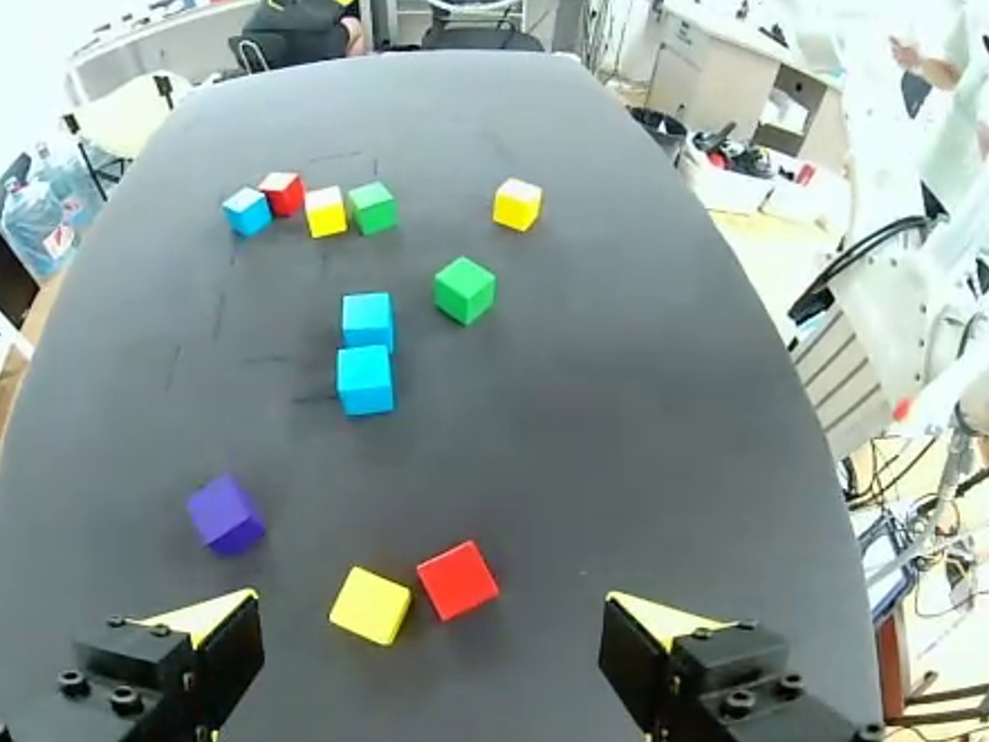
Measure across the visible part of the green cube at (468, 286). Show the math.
True size ≈ 4.0 cm
Edges: (444, 311), (485, 270)
Size in the image = √((485 - 444)² + (311 - 270)²) = 58 px
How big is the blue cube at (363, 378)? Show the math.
True size ≈ 4.1 cm
Edges: (361, 346), (367, 413)
Size in the image = √((367 - 361)² + (413 - 346)²) = 67 px
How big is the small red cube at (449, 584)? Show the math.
True size ≈ 3.2 cm
Edges: (428, 595), (488, 565)
Size in the image = √((488 - 428)² + (595 - 565)²) = 67 px
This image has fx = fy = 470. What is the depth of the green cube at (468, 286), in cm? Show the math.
Distance from the camera = focal length × true size / size in the image = 470 × 4.0 / 58 = 32.4 cm
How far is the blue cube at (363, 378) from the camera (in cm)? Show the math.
Distance from the camera = focal length × true size / size in the image = 470 × 4.1 / 67 = 28.8 cm
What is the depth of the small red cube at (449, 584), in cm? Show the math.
Distance from the camera = focal length × true size / size in the image = 470 × 3.2 / 67 = 22.4 cm
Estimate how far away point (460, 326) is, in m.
0.32
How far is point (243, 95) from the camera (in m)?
0.56
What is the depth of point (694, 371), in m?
0.30
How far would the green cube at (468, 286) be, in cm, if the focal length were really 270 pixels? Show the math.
Distance from the camera = focal length × true size / size in the image = 270 × 4.0 / 58 = 18.6 cm
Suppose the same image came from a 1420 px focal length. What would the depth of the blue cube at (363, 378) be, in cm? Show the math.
Distance from the camera = focal length × true size / size in the image = 1420 × 4.1 / 67 = 86.9 cm
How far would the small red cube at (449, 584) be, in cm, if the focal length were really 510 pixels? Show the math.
Distance from the camera = focal length × true size / size in the image = 510 × 3.2 / 67 = 24.4 cm
